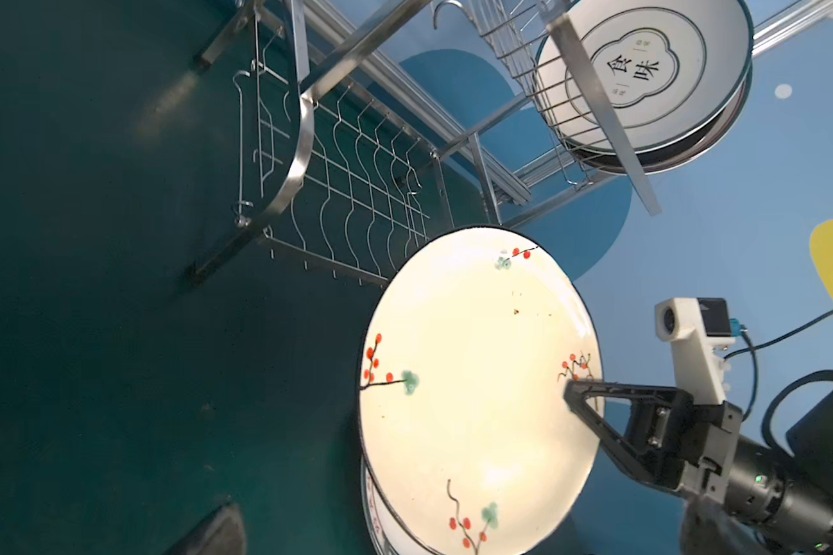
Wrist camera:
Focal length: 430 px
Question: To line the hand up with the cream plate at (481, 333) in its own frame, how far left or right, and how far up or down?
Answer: Right by 1.2 cm and down by 7.6 cm.

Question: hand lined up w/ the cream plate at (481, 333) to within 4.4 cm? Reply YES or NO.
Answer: NO.

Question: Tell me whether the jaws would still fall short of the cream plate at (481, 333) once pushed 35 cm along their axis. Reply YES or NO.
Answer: NO.

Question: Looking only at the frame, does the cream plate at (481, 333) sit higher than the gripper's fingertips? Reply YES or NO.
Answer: YES.

